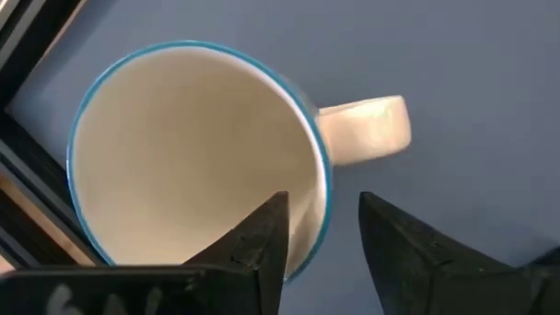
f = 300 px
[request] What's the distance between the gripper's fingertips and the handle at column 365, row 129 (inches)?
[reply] ~1.2 inches.
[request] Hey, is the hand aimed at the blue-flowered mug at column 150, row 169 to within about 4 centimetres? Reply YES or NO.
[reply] NO.
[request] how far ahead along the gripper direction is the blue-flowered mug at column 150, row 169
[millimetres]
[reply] ~23 millimetres.
